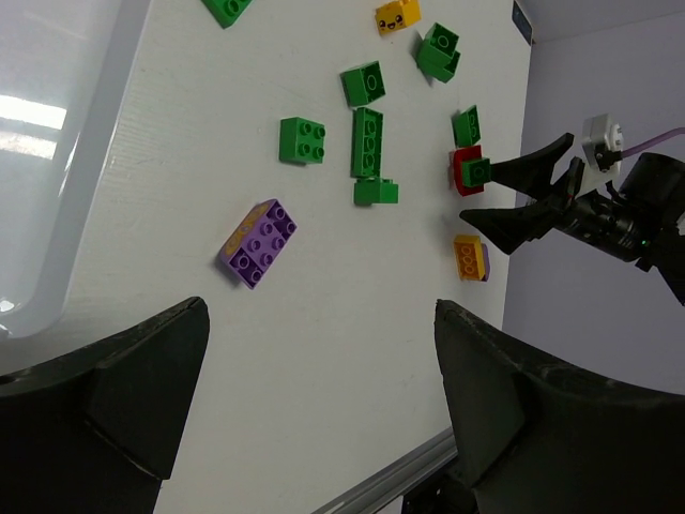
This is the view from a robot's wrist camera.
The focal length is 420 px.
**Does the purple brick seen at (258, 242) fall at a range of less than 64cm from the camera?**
Yes

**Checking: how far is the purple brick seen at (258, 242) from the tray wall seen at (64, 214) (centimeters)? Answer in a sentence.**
The straight-line distance between the purple brick seen at (258, 242) and the tray wall seen at (64, 214) is 12.2cm.

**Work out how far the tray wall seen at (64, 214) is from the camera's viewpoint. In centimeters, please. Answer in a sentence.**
The distance from the camera to the tray wall seen at (64, 214) is 21.9cm.

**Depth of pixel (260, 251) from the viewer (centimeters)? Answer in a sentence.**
Along the camera's viewing axis, pixel (260, 251) is 31.0cm out.

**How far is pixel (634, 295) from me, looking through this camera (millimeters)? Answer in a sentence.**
The camera sees pixel (634, 295) at a depth of 712mm.

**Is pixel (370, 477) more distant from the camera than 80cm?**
No

